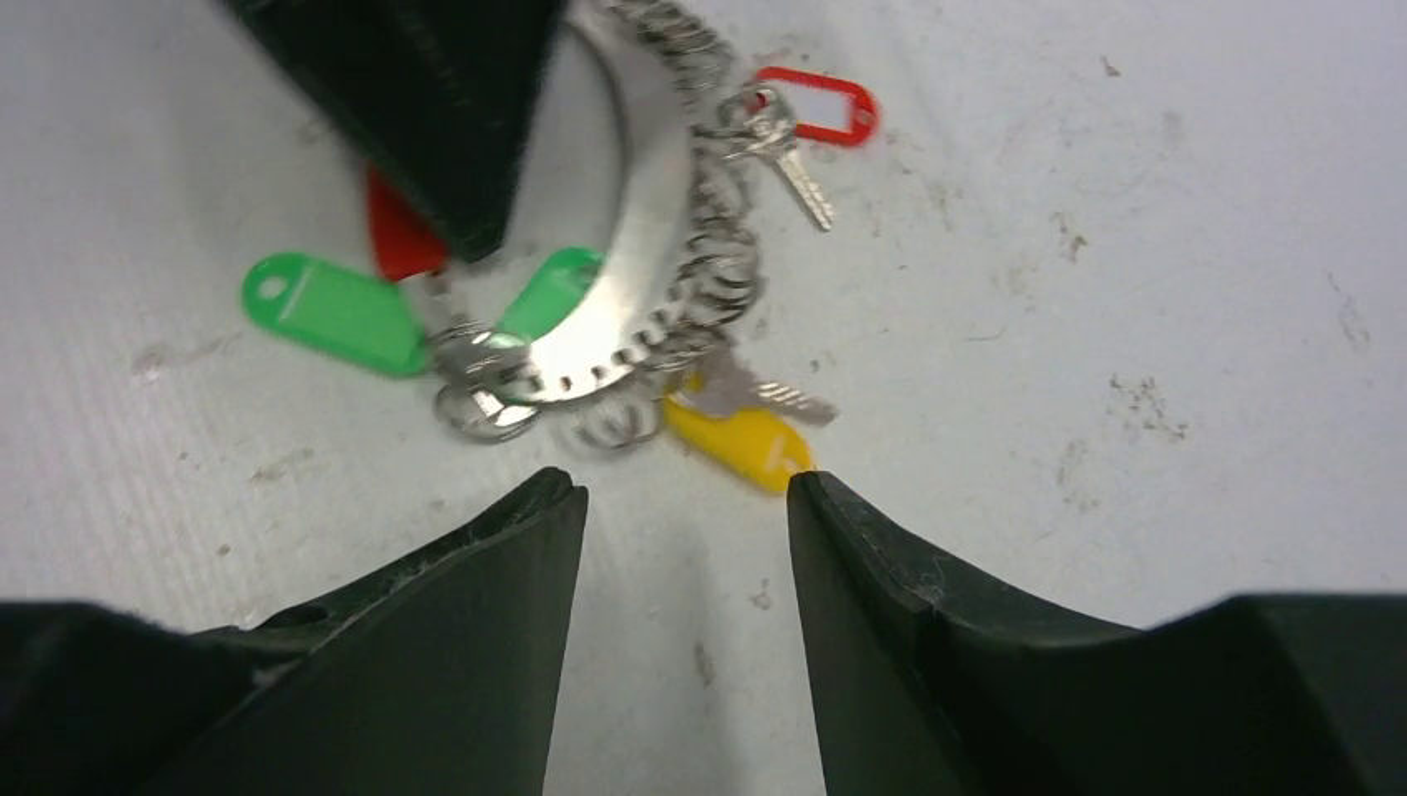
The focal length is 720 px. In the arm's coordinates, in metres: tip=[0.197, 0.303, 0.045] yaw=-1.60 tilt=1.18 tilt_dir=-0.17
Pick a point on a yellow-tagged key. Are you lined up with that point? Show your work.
Yellow-tagged key: at (749, 440)
Spot straight below the gripper: (630, 511)
Gap right in the image ≈ 0.032 m
Gap up in the image ≈ 0.021 m
Image right, in the arm's axes = (cos(yaw), sin(yaw)) = (cos(-1.60), sin(-1.60)) = (-0.029, -1.000)
Image up, in the arm's axes = (-sin(yaw), cos(yaw)) = (1.000, -0.029)
Move = gap right · image right + gap up · image up = 0.032 · (-0.029, -1.000) + 0.021 · (1.000, -0.029) = (0.020, -0.033) m
New position = tip + move = (0.197, 0.303) + (0.020, -0.033) = (0.217, 0.270) m
Length of the move = √(0.020² + (-0.033)²) = 0.039 m
Lined up (within 0.02 m)? 0.039 ≥ 0.02, so no
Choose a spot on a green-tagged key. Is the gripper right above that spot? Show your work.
Green-tagged key: at (329, 307)
Spot straight below the gripper: (630, 511)
Gap right in the image ≈ -0.078 m
Gap up in the image ≈ 0.047 m
Image right, in the arm's axes = (cos(yaw), sin(yaw)) = (cos(-1.60), sin(-1.60)) = (-0.029, -1.000)
Image up, in the arm's axes = (-sin(yaw), cos(yaw)) = (1.000, -0.029)
Move = gap right · image right + gap up · image up = -0.078 · (-0.029, -1.000) + 0.047 · (1.000, -0.029) = (0.049, 0.077) m
New position = tip + move = (0.197, 0.303) + (0.049, 0.077) = (0.246, 0.380) m
Length of the move = √(0.049² + 0.077²) = 0.091 m
Lined up (within 0.02 m)? 0.091 ≥ 0.02, so no
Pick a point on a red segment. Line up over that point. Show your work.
Red segment: at (407, 247)
Spot straight below the gripper: (630, 511)
Gap right in the image ≈ -0.062 m
Gap up in the image ≈ 0.065 m
Image right, in the arm's axes = (cos(yaw), sin(yaw)) = (cos(-1.60), sin(-1.60)) = (-0.029, -1.000)
Image up, in the arm's axes = (-sin(yaw), cos(yaw)) = (1.000, -0.029)
Move = gap right · image right + gap up · image up = -0.062 · (-0.029, -1.000) + 0.065 · (1.000, -0.029) = (0.067, 0.060) m
New position = tip + move = (0.197, 0.303) + (0.067, 0.060) = (0.264, 0.363) m
Length of the move = √(0.067² + 0.060²) = 0.090 m
Lined up before moving (within 0.02 m)? 0.090 ≥ 0.02, so no
